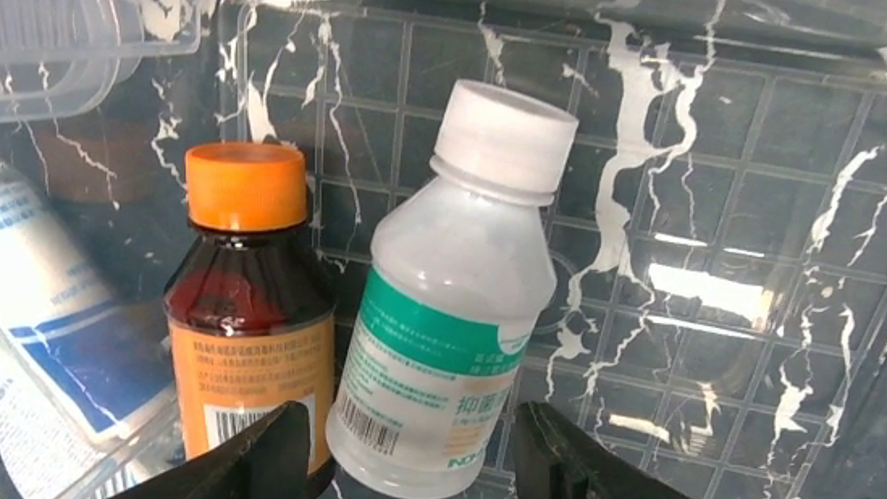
Would the orange cap located at [244, 186] sit on the right once the photo is rotated through 180 degrees?
Answer: Yes
If this photo is mirrored horizontally, which side of the orange cap located at [244, 186] will the white bottle located at [461, 286] be on, right or left?
Answer: Left
Could the gripper sweep through the whole left half of the photo and hit the brown orange-capped bottle located at [248, 299]?
Answer: Yes
Taking horizontal pixel position as a number rising toward the right, does the brown orange-capped bottle located at [248, 299] score lower than the white bottle located at [461, 286]?
Answer: Yes
In OpenGL-style texture coordinates with v = 0 at the bottom of the image, which has the smaller v, the orange cap located at [244, 186] or the brown orange-capped bottle located at [248, 299]?
Answer: The brown orange-capped bottle
